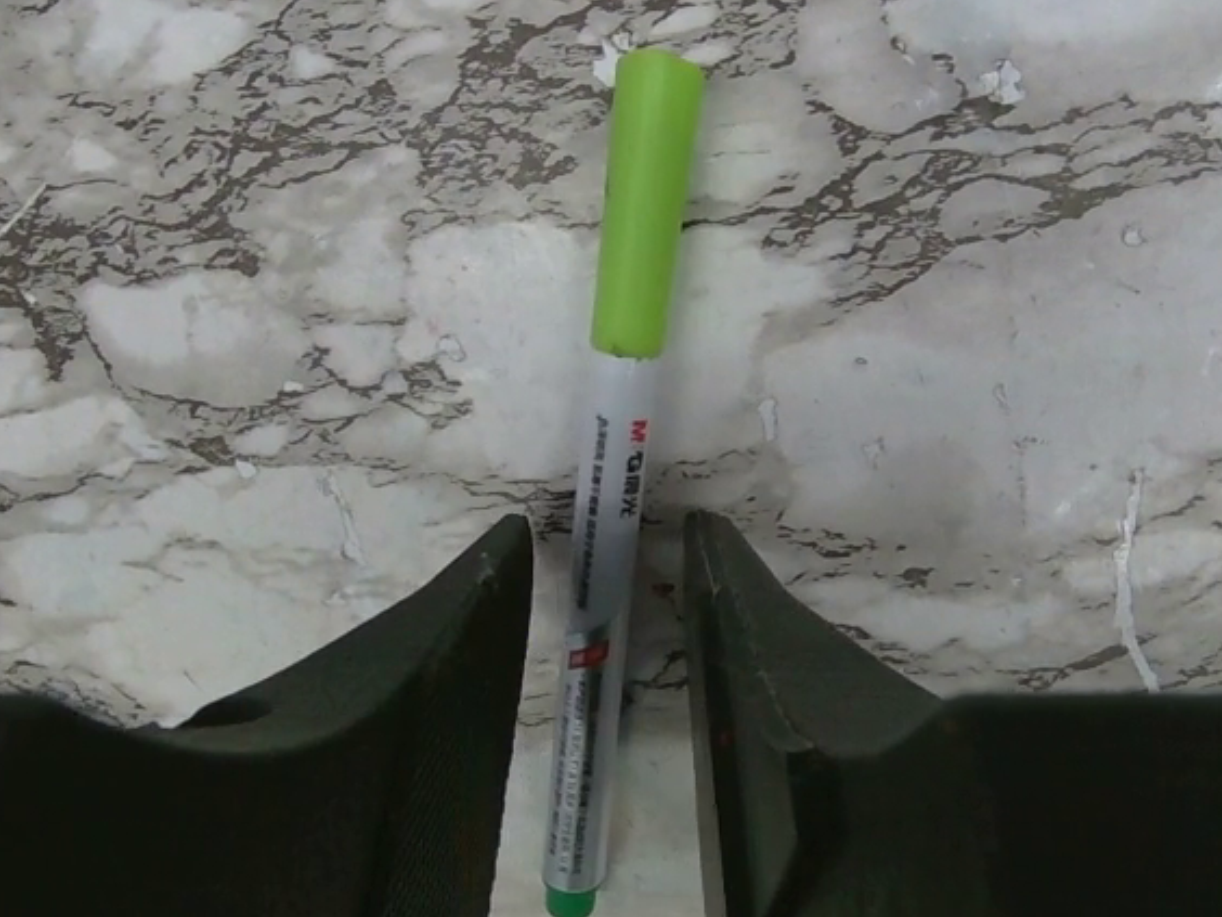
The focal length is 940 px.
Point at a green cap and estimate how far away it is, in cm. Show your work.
Location: (655, 79)
Opposite edges: (625, 357), (663, 53)
Apparent size = √((663 - 625)² + (357 - 53)²) = 306 px
Actual size ≈ 4.2 cm
Depth = focal length · actual size / apparent size = 940 · 4.2 / 306 = 12.9 cm
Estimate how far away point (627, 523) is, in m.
0.143
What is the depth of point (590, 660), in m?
0.147
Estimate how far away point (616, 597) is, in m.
0.146
